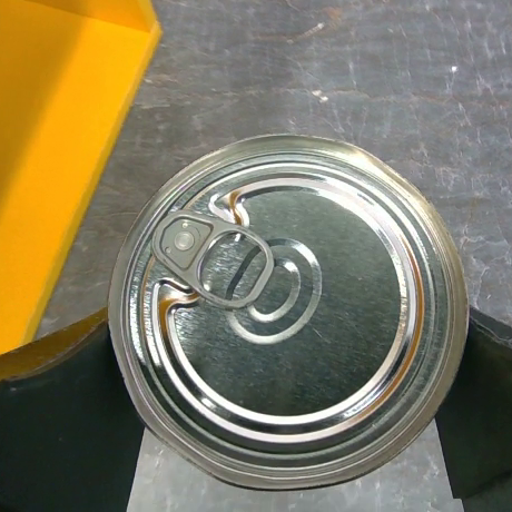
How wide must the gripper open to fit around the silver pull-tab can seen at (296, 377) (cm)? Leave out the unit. 8.3
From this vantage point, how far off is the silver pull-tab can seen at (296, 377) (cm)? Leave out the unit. 9.7
